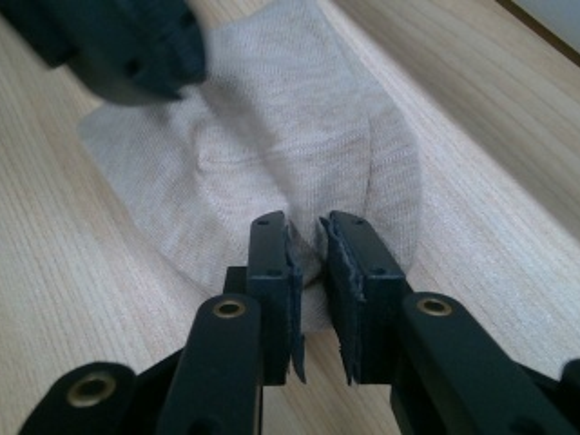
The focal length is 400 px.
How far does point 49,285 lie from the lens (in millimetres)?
124

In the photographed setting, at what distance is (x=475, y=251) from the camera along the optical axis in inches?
4.64

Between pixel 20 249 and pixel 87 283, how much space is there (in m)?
0.029

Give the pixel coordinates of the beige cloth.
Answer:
[270,116]

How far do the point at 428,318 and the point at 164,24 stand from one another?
0.248 ft

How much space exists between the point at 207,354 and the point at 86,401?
0.017 m

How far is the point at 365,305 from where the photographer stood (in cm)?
6.7

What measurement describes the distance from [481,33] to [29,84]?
172mm

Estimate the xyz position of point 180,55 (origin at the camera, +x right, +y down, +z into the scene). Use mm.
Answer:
(-24, -35, 84)

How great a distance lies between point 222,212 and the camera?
10.1 centimetres

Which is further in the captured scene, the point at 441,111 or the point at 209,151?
the point at 441,111

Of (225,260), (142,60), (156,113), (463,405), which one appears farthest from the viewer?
(156,113)

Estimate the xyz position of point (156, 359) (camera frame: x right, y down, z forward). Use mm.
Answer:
(-39, 42, 114)

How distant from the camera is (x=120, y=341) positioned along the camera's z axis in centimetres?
11.6

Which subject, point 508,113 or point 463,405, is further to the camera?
point 508,113

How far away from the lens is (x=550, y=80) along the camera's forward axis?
0.439ft

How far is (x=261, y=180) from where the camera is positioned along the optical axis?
10.2 centimetres

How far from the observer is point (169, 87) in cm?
8.5
